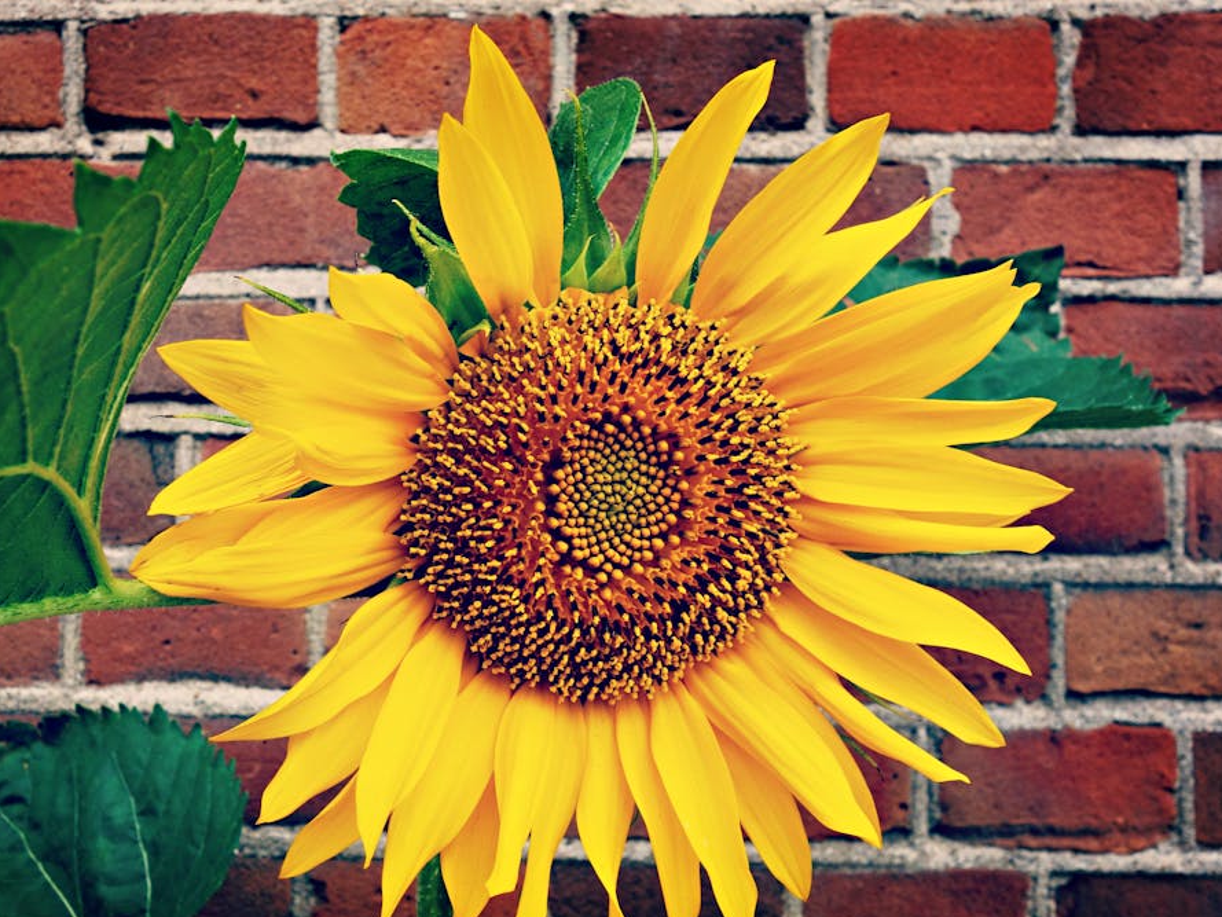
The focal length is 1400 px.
Say the depth of the red brick seen at x=1064, y=789. Round it.

Approximately 73 centimetres.

What's the distance from my viewpoint to the sunflower seen at x=606, y=524? Round it.

It's about 42 centimetres away.

what depth is the spot at pixel x=1166, y=826 at
Round it.

Roughly 73 centimetres from the viewpoint.

depth of the green leaf seen at x=1037, y=352 relative to the spot at pixel x=792, y=424, how much more
Round it.

Around 8 centimetres deeper.

Find the distance between the yellow petal seen at x=279, y=547 and the camera. Round it.

That's 37 centimetres.

quick q: the spot at pixel x=600, y=22 farther from cam than the sunflower center seen at x=600, y=496?

Yes

